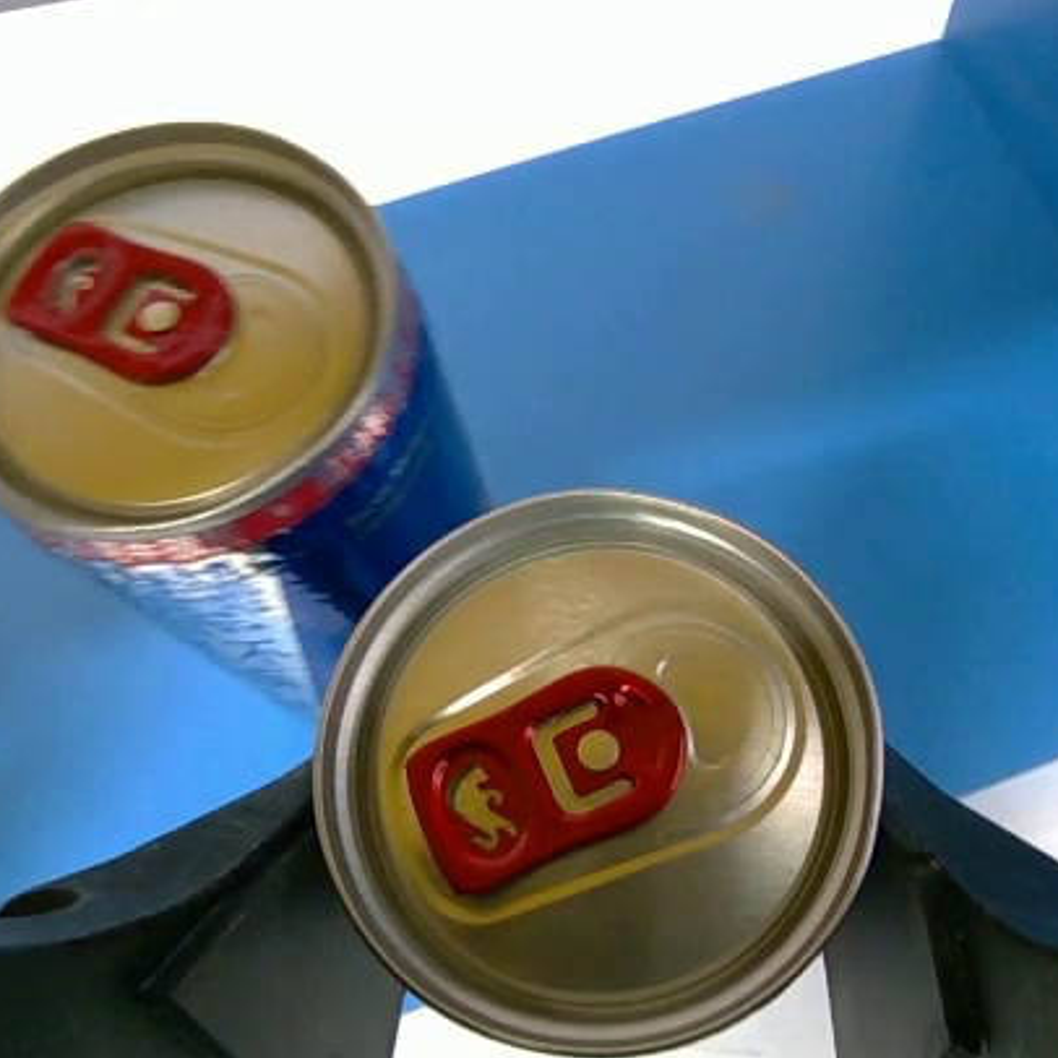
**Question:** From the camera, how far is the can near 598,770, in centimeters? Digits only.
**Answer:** 9.6

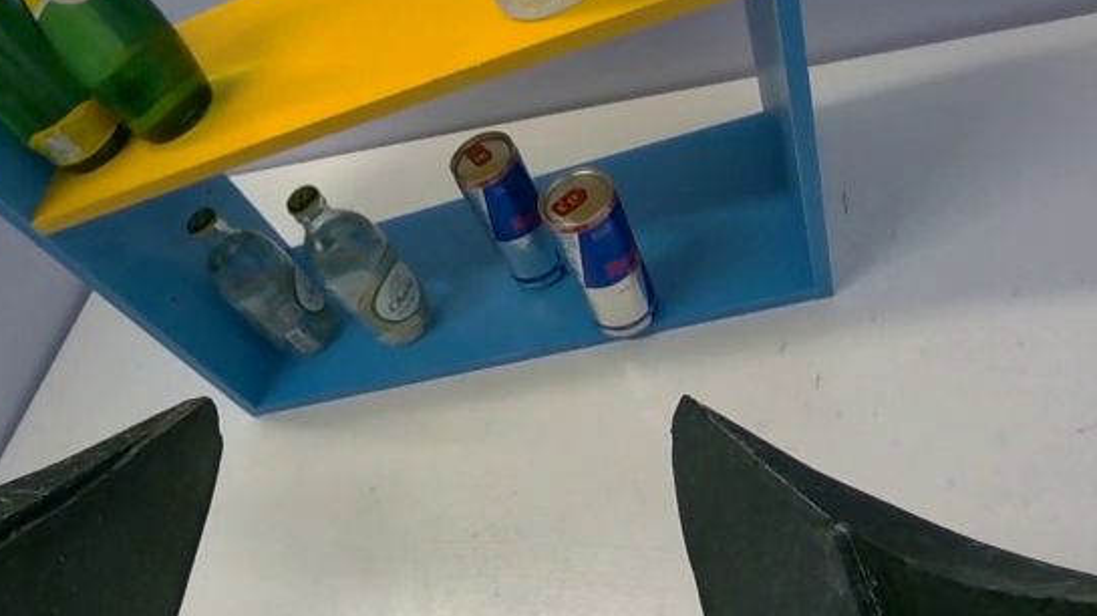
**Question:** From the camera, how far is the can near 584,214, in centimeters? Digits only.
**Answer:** 51.3

